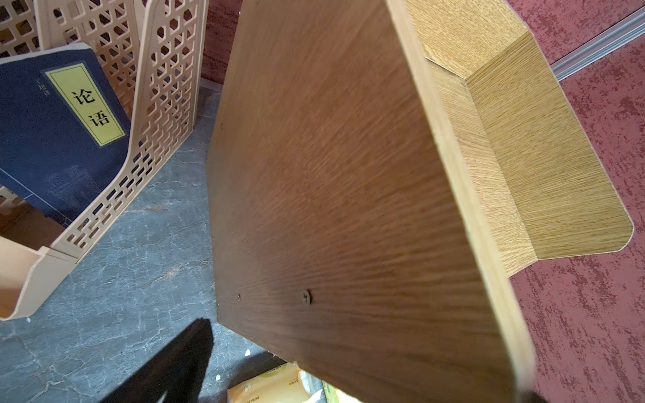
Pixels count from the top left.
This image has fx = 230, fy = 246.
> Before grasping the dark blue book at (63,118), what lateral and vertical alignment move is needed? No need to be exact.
left 274 millimeters, up 52 millimeters
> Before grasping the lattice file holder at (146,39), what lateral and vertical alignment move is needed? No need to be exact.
left 150 millimeters, up 115 millimeters
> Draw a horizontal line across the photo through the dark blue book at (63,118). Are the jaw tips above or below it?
below
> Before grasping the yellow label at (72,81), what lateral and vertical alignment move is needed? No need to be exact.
left 252 millimeters, up 85 millimeters
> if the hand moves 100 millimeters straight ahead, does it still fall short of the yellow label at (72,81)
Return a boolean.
true
